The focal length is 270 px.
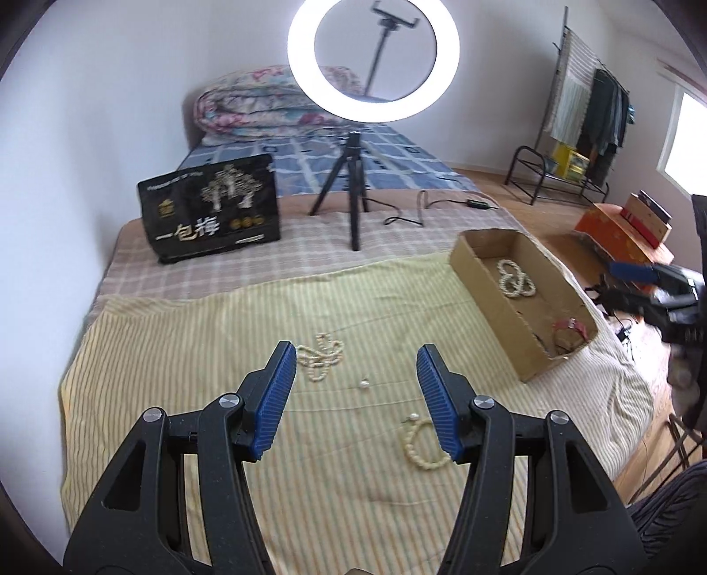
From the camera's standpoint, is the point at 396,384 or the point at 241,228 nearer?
the point at 396,384

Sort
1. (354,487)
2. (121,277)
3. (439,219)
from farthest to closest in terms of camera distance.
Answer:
(439,219) > (121,277) > (354,487)

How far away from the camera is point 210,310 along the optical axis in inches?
12.88

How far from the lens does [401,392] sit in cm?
28.1

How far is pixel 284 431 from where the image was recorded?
9.31 inches

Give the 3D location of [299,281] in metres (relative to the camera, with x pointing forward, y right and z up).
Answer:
(0.386, -0.079, -0.003)

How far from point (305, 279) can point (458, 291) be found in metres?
0.235

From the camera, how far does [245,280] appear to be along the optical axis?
380mm

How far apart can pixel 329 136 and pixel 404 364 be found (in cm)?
105.1

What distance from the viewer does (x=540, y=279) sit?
41.8cm

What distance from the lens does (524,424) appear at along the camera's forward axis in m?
0.064

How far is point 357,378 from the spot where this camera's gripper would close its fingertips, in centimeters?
17.7

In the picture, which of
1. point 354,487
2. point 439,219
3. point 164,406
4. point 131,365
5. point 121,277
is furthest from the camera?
point 439,219

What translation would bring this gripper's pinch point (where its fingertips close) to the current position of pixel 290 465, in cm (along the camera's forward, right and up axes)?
(8.1, -6.1, -14.3)

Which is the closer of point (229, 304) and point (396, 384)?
point (396, 384)

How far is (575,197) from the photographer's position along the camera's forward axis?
211.2cm

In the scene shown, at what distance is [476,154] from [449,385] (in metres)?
2.237

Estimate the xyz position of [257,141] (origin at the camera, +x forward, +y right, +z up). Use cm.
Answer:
(94.7, -38.9, 55.3)

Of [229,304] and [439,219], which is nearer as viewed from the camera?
[229,304]

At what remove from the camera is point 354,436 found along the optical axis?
24.2 centimetres

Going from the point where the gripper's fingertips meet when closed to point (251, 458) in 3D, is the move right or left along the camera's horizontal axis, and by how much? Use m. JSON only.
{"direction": "left", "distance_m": 0.029}

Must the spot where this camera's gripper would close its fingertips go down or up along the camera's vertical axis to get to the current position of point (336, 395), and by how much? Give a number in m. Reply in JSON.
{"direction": "down", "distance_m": 0.089}

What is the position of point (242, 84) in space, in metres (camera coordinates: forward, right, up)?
(0.765, -0.419, 0.731)

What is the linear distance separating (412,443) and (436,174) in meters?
0.818

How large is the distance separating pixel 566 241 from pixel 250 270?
176.6 centimetres

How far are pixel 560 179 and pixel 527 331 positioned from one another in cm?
215.0

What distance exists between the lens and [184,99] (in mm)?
745
